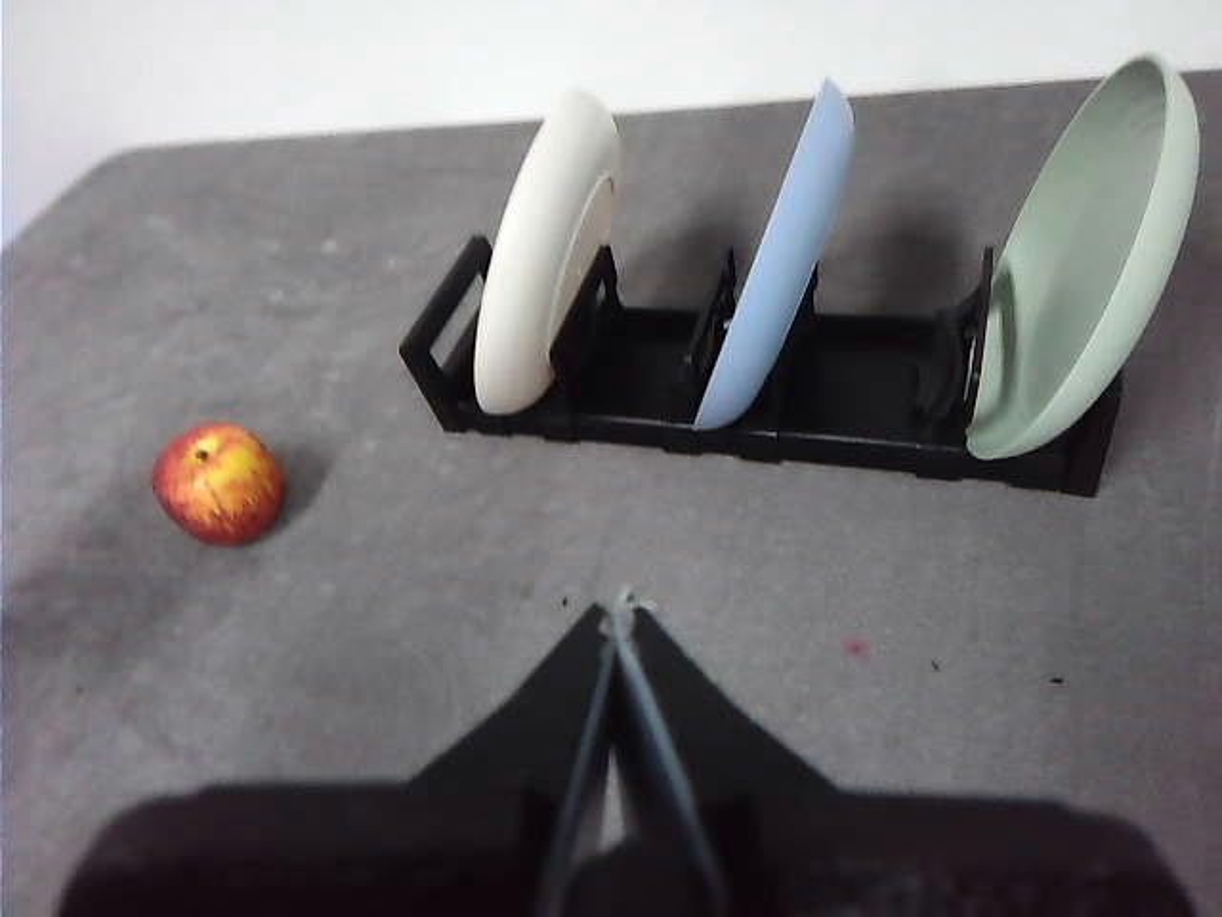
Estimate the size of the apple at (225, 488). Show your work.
Physical size ~ 7.9 cm
Edge pixels: (176, 439), (266, 530)
Size in pixels = sqrt((266 - 176)**2 + (530 - 439)**2) = 128 px
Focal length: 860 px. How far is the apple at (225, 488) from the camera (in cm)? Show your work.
Distance = focal length * physical size / size in pixels = 860 * 7.9 / 128 = 53.1 cm
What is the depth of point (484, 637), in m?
0.479
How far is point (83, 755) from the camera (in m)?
0.486
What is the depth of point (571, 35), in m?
0.772
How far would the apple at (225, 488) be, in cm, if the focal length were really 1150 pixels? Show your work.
Distance = focal length * physical size / size in pixels = 1150 * 7.9 / 128 = 71.0 cm
